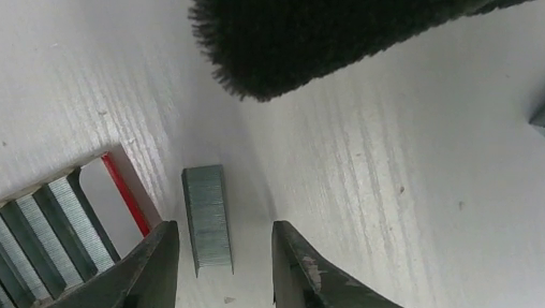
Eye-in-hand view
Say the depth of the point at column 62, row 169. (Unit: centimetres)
It's about 14.6 cm away.

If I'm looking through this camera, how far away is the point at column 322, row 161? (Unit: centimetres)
It's 15.2 cm away.

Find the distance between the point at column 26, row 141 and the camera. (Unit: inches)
I'd say 5.6 in.

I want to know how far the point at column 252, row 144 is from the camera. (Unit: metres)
Close to 0.149 m.

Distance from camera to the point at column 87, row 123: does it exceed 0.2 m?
No

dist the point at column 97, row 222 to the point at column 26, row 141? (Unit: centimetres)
Just about 3.5 cm.

